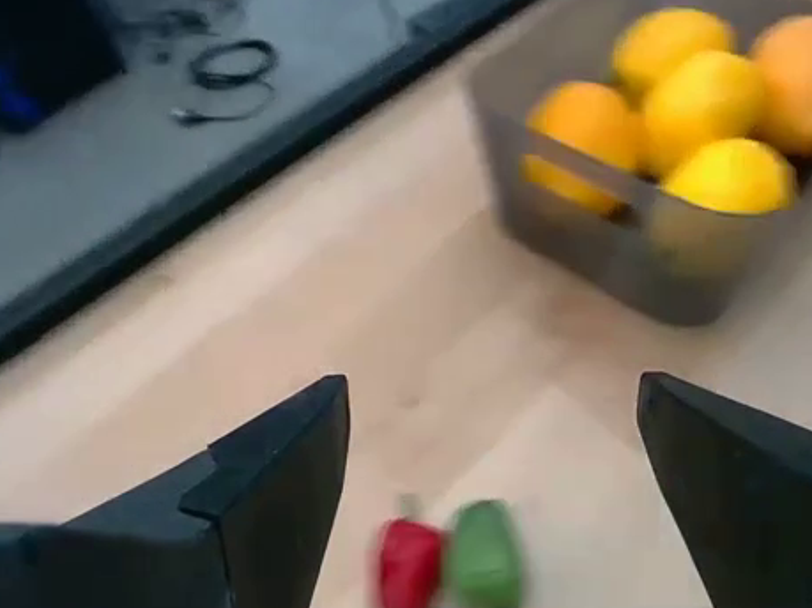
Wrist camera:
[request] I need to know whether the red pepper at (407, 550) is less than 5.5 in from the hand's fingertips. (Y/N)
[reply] Y
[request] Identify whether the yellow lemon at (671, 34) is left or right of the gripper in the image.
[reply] Hmm, right.
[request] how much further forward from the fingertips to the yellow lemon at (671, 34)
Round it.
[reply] Something like 23 cm.
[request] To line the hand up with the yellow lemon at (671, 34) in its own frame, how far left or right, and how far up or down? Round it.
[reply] Move 11 cm right and 9 cm up.
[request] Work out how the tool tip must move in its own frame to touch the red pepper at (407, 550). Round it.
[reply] Move the gripper 2 cm left, 9 cm down and 6 cm forward.
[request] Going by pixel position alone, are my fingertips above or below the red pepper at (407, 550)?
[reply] The fingertips appear above the red pepper at (407, 550) in the photo.
